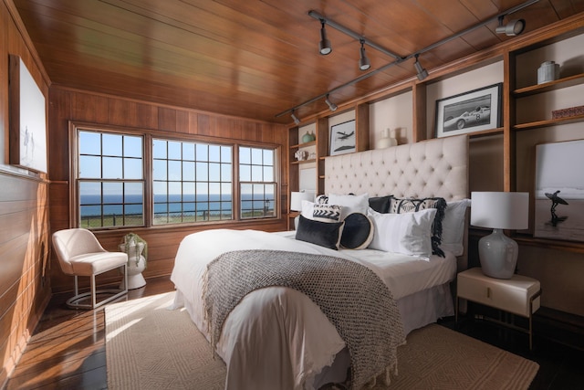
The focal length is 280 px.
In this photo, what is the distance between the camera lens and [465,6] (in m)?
2.04

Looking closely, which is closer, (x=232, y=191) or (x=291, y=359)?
(x=291, y=359)

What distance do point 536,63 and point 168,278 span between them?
4856mm

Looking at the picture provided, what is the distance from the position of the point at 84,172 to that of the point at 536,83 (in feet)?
16.8

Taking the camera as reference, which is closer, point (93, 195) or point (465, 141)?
point (465, 141)

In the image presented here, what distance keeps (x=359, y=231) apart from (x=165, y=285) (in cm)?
266

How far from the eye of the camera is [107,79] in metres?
3.22

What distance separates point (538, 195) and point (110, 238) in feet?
15.7

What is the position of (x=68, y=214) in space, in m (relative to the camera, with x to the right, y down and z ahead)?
(-2.80, 0.24, 3.50)

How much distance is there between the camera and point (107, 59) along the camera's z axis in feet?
9.09

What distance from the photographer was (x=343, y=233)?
2.75 metres

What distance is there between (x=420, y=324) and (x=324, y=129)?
10.5 ft

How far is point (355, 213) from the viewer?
9.29 feet

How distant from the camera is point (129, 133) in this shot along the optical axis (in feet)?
12.9

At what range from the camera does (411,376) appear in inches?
71.0

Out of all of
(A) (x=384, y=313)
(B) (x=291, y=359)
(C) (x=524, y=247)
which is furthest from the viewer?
(C) (x=524, y=247)

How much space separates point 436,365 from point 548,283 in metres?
1.36

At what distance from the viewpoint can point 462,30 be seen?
233 cm

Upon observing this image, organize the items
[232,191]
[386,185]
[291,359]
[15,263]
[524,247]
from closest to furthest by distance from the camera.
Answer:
[291,359]
[15,263]
[524,247]
[386,185]
[232,191]

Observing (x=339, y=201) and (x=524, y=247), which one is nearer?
(x=524, y=247)

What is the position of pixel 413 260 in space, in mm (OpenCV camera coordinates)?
(995, 537, 2271)

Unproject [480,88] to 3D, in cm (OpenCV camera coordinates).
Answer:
(189, -107, 279)

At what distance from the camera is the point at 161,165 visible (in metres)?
4.27
